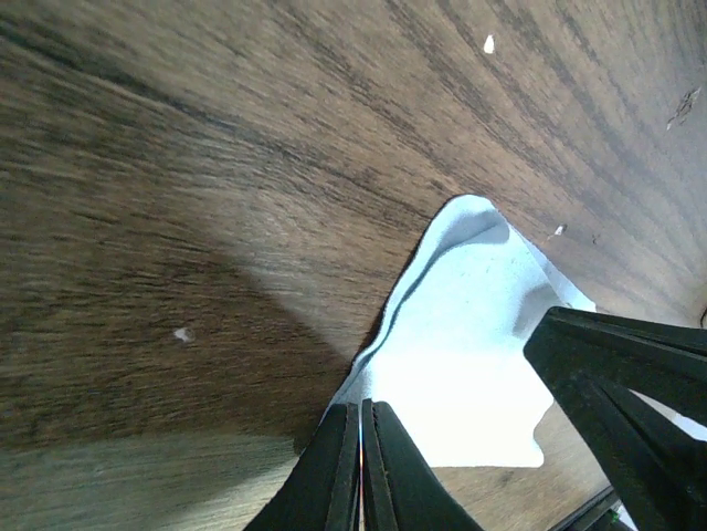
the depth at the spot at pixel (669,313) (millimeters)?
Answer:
294 mm.
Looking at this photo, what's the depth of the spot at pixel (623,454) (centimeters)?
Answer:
11.4 cm.
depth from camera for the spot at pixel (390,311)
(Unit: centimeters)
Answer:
9.1 cm.
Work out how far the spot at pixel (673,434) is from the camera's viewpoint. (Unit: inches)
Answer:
4.8 in.
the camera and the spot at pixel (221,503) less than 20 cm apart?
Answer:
Yep.
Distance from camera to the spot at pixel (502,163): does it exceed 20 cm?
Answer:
Nope.
